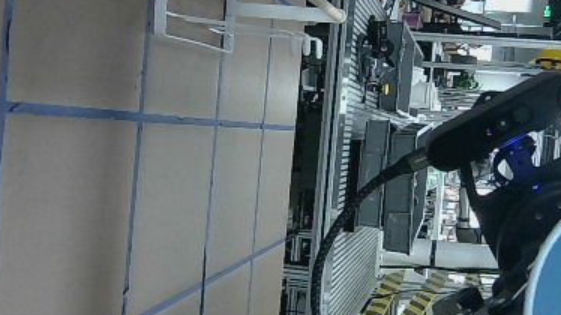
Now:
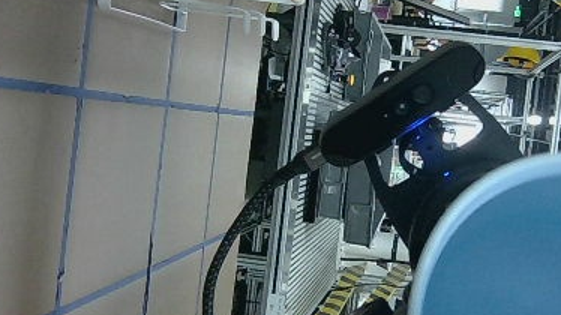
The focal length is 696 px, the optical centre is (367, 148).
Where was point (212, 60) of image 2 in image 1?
[256, 78]
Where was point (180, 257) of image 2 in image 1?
[232, 269]
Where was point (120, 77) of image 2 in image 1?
[175, 100]
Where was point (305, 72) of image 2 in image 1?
[341, 84]
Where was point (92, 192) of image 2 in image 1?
[152, 211]
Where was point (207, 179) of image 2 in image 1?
[254, 193]
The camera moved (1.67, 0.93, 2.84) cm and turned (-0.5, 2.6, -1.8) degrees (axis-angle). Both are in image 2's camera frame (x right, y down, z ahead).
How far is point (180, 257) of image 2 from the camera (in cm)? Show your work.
Match in image 1: (232, 269)
Lens distortion: small
With the camera's turn undone = (232, 269) rotated by (0.5, -2.6, 1.8) degrees = (195, 259)
Parallax in x = 195 - 180 = 15 px
Pixels from centre = 195 - 367 = -172 px
Depth = (focal length × move right - pixels from centre × move ahead) / parallax = (696 × 1.67 - (-172) × 2.84) / 15 = (1162.32 - (-488.48)) / 15 = 1650.8 / 15 = 110.1 cm
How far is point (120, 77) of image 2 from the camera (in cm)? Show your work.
Match in image 1: (175, 100)
Lens distortion: small
With the camera's turn undone = (175, 100) rotated by (0.5, -2.6, 1.8) degrees = (142, 87)
Parallax in x = 142 - 120 = 22 px
Pixels from centre = 142 - 367 = -225 px
Depth = (focal length × move right - pixels from centre × move ahead) / parallax = (696 × 1.67 - (-225) × 2.84) / 22 = (1162.32 - (-639)) / 22 = 1801.32 / 22 = 81.9 cm
